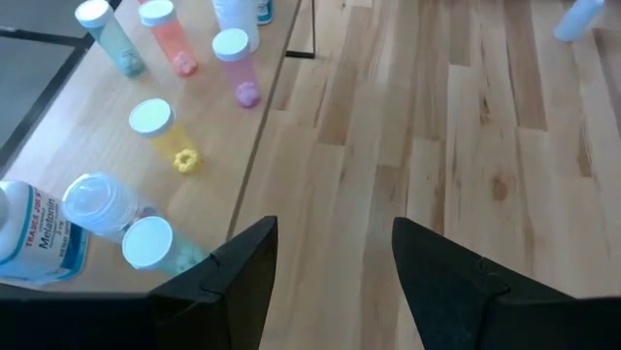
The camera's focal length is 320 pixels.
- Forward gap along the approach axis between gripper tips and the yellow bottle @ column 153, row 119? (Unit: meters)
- Approx. 0.10 meters.
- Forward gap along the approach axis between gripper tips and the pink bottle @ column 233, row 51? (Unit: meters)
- Approx. 0.14 meters.
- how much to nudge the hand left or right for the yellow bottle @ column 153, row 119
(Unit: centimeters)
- Just about 11 centimeters left.
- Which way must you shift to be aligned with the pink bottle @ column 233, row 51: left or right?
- Confirmed: left.
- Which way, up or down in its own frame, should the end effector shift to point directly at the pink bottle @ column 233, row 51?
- Move up.
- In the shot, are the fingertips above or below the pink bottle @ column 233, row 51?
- The fingertips appear below the pink bottle @ column 233, row 51 in the shot.
